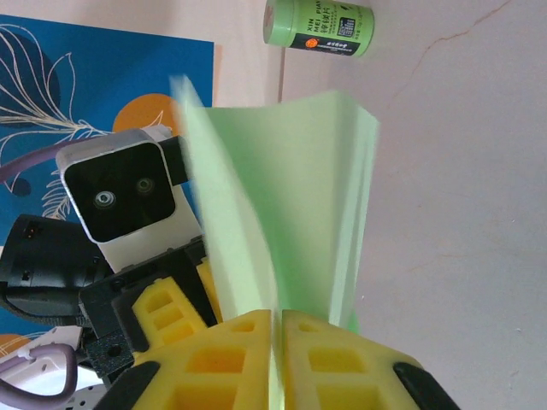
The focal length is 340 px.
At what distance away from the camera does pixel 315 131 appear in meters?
0.12

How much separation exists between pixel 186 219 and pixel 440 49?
0.23 metres

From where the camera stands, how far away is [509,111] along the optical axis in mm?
202

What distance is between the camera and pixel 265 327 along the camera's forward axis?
0.258ft

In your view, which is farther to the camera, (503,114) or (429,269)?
(429,269)

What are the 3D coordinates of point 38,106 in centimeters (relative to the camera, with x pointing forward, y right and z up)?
(59.7, -42.0, 17.8)

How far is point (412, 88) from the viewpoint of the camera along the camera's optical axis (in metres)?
0.29

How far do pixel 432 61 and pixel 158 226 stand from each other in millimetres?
242

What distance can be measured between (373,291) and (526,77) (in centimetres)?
22.7

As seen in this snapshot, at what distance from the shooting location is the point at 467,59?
23.2cm

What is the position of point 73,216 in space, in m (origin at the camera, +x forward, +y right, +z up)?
(0.614, -0.365, -0.021)

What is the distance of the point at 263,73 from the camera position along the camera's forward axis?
2.298 feet

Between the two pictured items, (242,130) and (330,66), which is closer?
(242,130)

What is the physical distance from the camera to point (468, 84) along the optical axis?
231 millimetres

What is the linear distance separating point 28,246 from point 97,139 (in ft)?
0.33

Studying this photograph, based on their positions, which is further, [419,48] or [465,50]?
[419,48]

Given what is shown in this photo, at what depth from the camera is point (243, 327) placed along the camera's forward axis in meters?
0.08

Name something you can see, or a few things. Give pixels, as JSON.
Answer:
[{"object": "paper", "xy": [307, 196]}]
